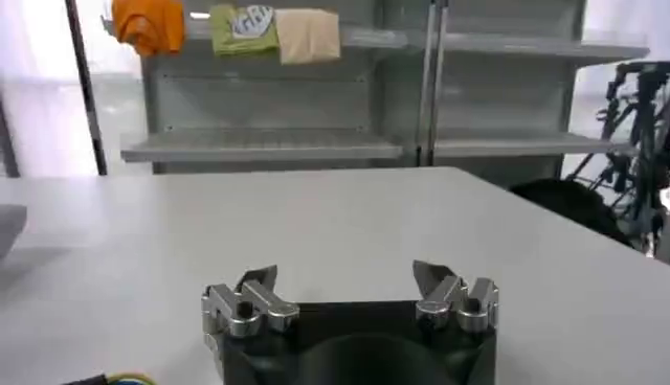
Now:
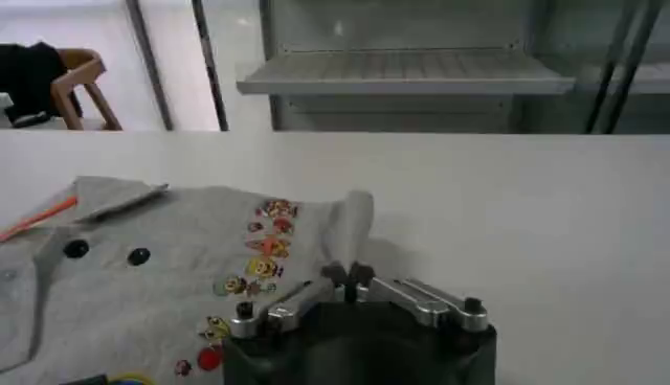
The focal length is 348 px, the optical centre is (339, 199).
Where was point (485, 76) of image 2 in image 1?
[341, 147]
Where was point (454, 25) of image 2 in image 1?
[317, 111]
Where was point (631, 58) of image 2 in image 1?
[430, 135]
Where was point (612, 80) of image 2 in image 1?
[422, 148]
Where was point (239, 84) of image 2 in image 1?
[123, 152]
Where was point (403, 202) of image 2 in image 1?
[277, 202]
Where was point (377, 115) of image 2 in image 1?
hidden
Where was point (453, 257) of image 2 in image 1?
[309, 222]
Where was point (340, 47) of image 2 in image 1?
[222, 126]
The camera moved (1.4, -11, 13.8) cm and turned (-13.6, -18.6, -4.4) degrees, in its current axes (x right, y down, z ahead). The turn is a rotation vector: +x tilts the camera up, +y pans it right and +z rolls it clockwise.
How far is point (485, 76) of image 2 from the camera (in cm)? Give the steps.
In image 1: (341, 147)
Lens distortion: small
Corrected for the turn = (341, 147) rotated by (13.6, 18.6, 4.4) degrees = (471, 56)
Shift in y = 56 - 76 = -20 px
Pixels from centre = 56 - 199 = -143 px
Depth = (focal length * move down - pixels from centre * move ahead) / shift = (348 * (-11) - (-143) * 13.8) / (-20) = (-3828 - (-1973.4)) / (-20) = -1854.6 / (-20) = 92.7 cm
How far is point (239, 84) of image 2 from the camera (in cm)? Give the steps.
In image 1: (123, 152)
Lens distortion: small
Corrected for the turn = (123, 152) rotated by (13.6, 18.6, 4.4) degrees = (256, 64)
Shift in y = 64 - 84 = -20 px
Pixels from centre = 64 - 199 = -135 px
Depth = (focal length * move down - pixels from centre * move ahead) / shift = (348 * (-11) - (-135) * 13.8) / (-20) = (-3828 - (-1863)) / (-20) = -1965 / (-20) = 98.2 cm
